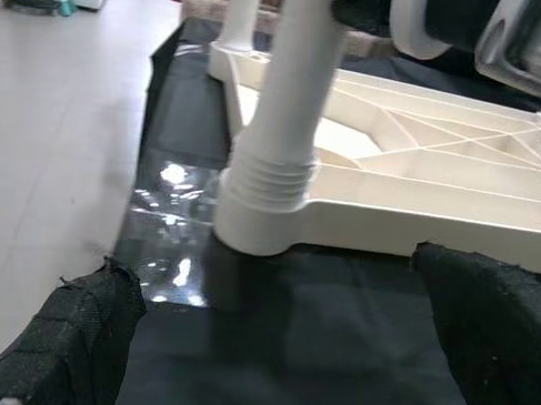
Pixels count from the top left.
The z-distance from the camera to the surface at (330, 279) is 26.6 cm.
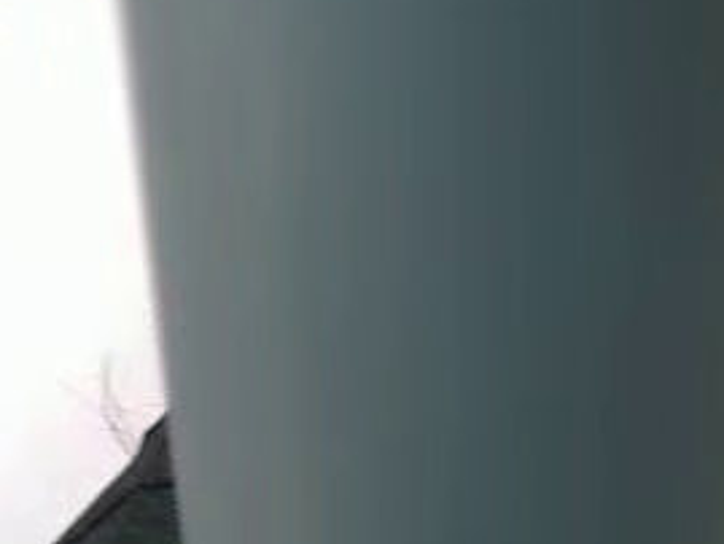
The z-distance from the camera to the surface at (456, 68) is 4.6 cm.
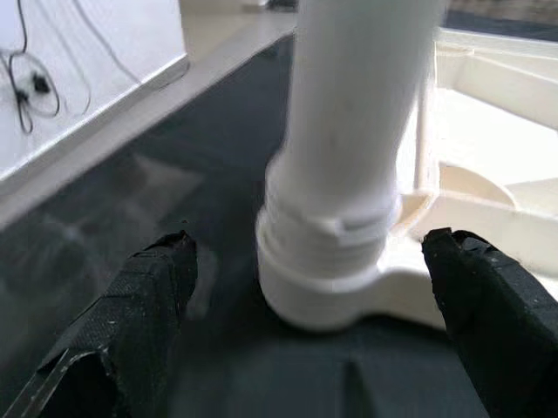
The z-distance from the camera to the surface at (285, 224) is 11.6 cm.
